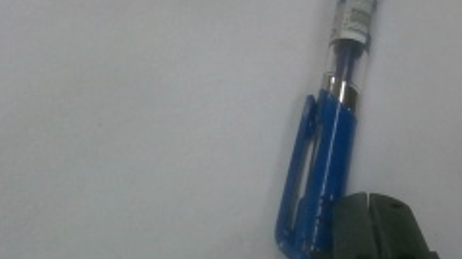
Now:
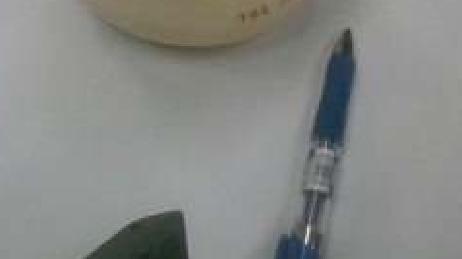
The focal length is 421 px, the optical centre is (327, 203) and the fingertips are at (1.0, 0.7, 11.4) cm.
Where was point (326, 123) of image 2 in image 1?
out of view
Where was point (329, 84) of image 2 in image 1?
out of view
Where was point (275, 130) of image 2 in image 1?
out of view
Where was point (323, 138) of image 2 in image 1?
out of view
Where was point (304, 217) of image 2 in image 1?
[336, 72]
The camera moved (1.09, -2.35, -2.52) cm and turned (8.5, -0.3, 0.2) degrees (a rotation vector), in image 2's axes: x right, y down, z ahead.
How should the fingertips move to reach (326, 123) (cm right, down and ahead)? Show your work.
In image 1: out of view, so can't triangulate
Depth by eye ≈ 15.7 cm
Right of the camera = (x - centre x) · depth / focal length = (326 - 327) · 15.7 / 421 = 0.0 cm
Down from the camera = (y - centre y) · depth / focal length = (123 - 203) · 15.7 / 421 = -3.0 cm
From the fingertips = (right, down, depth) - fingertips = (0.0, -3.0, 15.7) - (1.0, 0.7, 11.4) = (-1.0, -3.7, 4.3) cm
Between the fingers? no
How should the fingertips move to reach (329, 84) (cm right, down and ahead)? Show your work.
In image 1: out of view, so can't triangulate
Depth by eye ≈ 16.3 cm
Right of the camera = (x - centre x) · depth / focal length = (329 - 327) · 16.3 / 421 = 0.1 cm
Down from the camera = (y - centre y) · depth / focal length = (84 - 203) · 16.3 / 421 = -4.6 cm
From the fingertips = (right, down, depth) - fingertips = (0.1, -4.6, 16.3) - (1.0, 0.7, 11.4) = (-0.9, -5.3, 4.9) cm
Between the fingers? no
